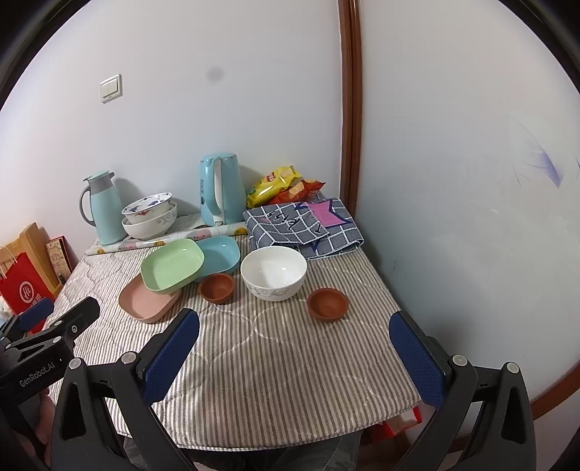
**Question:** distance from camera to the plates at (x=172, y=265) in m? Format: JSON
**Answer:** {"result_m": 0.443}

**Question:** What is the distance between the camera and the brown bowl at (x=327, y=303) in m? Format: JSON
**Answer:** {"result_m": 0.397}

**Question:** By how much does the camera's distance to the surface at (x=248, y=169) exceed its distance to the surface at (x=231, y=246) in m? Format: JSON
**Answer:** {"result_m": 0.180}

**Question:** Identify whichever of the surface at (x=197, y=250) and the surface at (x=140, y=336) lies farther from the camera. Format: JSON
**Answer:** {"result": "surface at (x=197, y=250)"}

**Question:** depth of the surface at (x=335, y=239)
(Unit: m) Format: JSON
**Answer:** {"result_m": 0.534}

**Question:** Is the surface at (x=235, y=278) nearer to the camera than the surface at (x=348, y=221), or the other way round? Format: JSON
**Answer:** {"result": "surface at (x=235, y=278)"}

